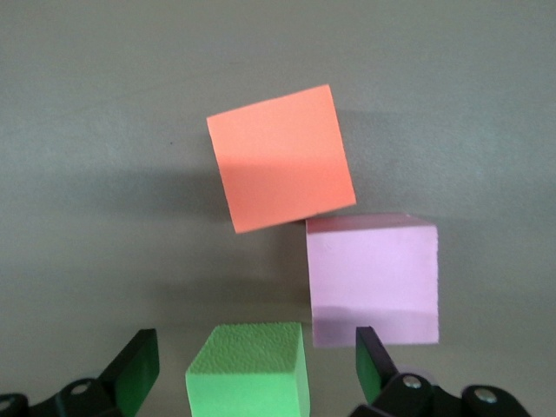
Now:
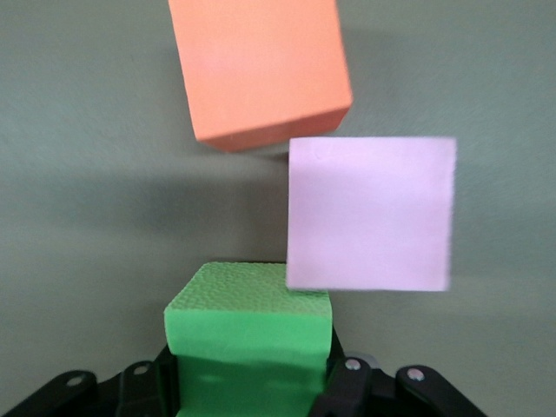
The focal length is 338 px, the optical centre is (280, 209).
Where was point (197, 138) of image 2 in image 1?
[236, 232]
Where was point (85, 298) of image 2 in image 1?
hidden
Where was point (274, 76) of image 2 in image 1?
[294, 185]
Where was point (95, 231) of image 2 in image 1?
[148, 286]
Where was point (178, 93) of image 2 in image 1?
[211, 171]
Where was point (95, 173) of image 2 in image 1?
[145, 239]
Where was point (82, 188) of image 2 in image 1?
[135, 251]
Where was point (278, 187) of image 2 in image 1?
[298, 246]
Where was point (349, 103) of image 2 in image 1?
[355, 202]
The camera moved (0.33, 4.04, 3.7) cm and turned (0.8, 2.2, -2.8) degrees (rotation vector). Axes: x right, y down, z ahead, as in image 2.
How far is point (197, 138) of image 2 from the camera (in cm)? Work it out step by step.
Match in image 1: (236, 232)
Lens distortion: small
Without the rotation = (236, 232) rotated by (-0.8, -2.2, 2.8) degrees = (221, 234)
Disparity in y = 234 - 138 = 96 px
Pixels from centre = 234 - 209 = 25 px
Depth = (focal length * move down - pixels from centre * move ahead) / disparity = (338 * 4.04 - 25 * 3.7) / 96 = (1365.52 - 92.5) / 96 = 1273.02 / 96 = 13.3 cm
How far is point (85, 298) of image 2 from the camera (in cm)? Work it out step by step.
Match in image 1: hidden, so can't triangulate
Estimated depth: about 20.3 cm
